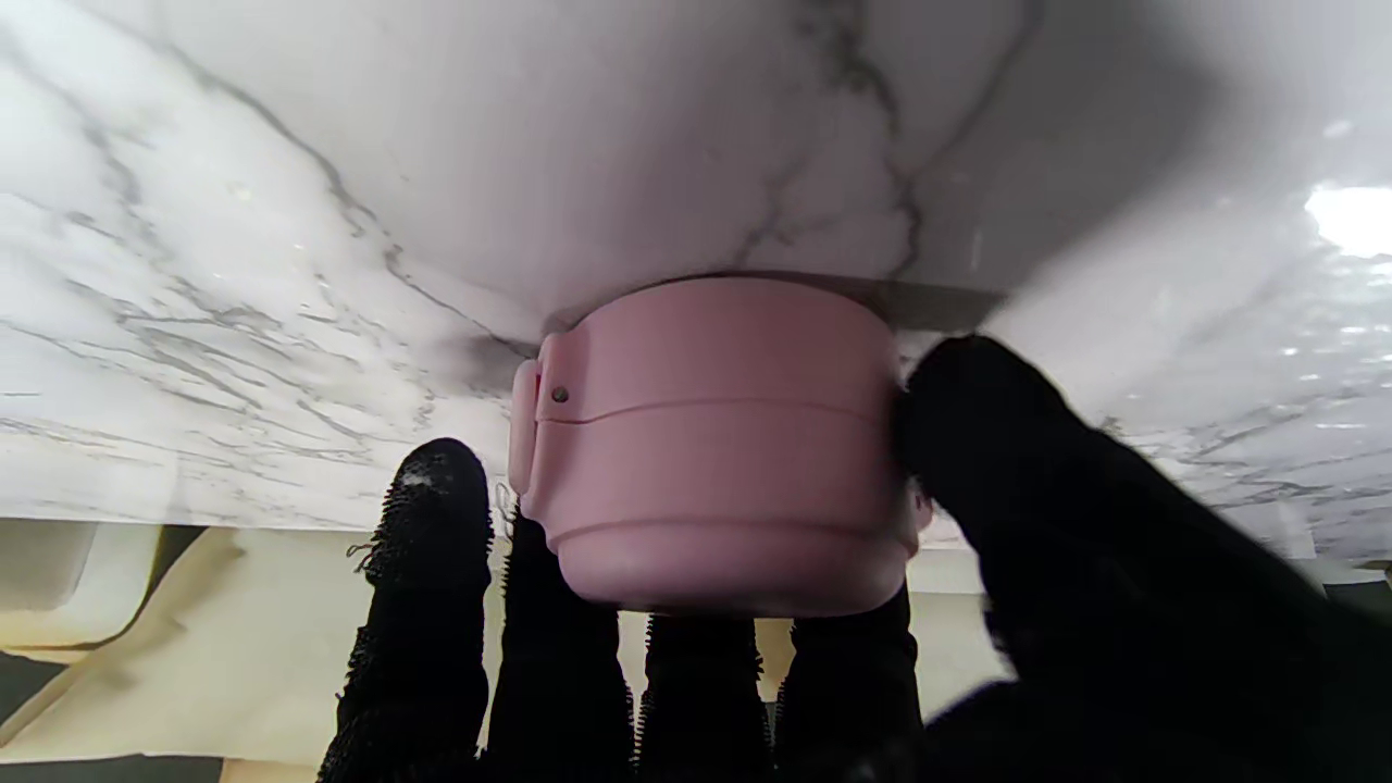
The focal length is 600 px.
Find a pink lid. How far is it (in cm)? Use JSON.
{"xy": [712, 434], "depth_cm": 7.7}
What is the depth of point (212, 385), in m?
0.135
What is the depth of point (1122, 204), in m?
0.075
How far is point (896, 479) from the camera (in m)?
0.085
